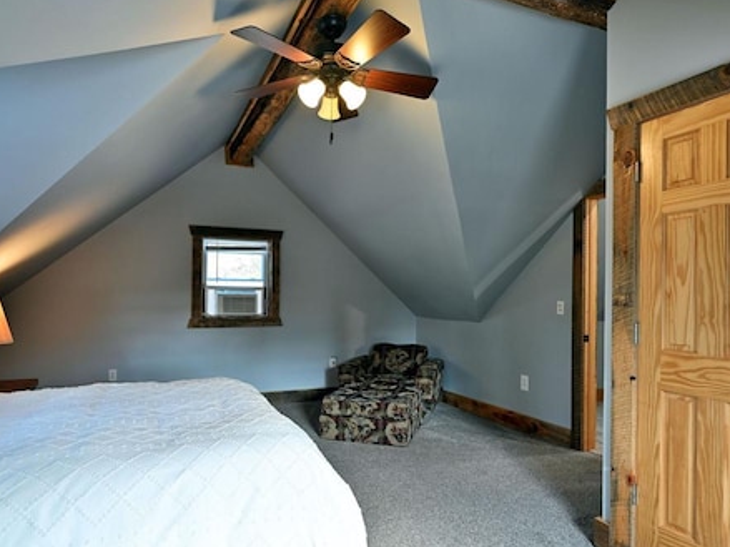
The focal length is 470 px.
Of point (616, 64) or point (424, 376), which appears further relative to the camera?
point (424, 376)

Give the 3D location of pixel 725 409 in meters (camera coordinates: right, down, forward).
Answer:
(1.41, 0.54, 1.84)

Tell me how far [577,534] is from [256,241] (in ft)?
13.3

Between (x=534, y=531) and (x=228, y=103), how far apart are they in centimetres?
352

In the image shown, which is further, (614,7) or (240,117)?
(240,117)

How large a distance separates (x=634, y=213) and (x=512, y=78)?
1.10 metres

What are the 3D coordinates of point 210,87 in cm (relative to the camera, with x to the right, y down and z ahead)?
(-100, -120, 308)

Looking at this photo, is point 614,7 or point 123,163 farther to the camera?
point 123,163

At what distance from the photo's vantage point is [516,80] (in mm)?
2784

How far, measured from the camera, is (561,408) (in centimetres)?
391

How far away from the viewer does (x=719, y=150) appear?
1.90m

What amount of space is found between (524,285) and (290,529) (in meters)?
3.36

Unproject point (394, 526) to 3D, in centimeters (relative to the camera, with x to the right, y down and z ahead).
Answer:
(16, 135, 245)

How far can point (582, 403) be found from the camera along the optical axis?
12.2 feet

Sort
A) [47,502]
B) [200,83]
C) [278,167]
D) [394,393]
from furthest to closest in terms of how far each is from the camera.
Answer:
1. [278,167]
2. [394,393]
3. [200,83]
4. [47,502]

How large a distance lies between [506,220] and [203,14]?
246cm

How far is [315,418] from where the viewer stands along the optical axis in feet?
15.0

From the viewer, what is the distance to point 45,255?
12.9ft

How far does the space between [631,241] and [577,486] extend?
1.73 meters

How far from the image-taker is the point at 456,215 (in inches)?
142

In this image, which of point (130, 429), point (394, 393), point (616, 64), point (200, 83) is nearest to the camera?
point (130, 429)

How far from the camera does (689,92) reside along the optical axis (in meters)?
1.97

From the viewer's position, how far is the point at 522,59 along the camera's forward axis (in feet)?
8.80
